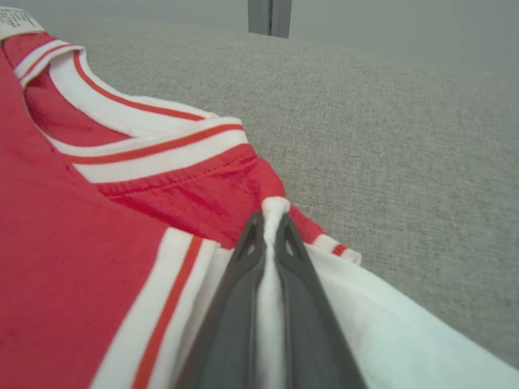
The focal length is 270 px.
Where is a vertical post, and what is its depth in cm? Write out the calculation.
Location: (265, 16)
Edge pixels: (248, 19), (290, 19)
Size in the image = 290 - 248 = 42 px
True size ≈ 7.5 cm
Depth = focal length · true size / size in the image = 270 · 7.5 / 42 = 48.2 cm
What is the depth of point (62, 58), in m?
0.169
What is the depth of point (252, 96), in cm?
15.2
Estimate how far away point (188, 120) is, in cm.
12.5
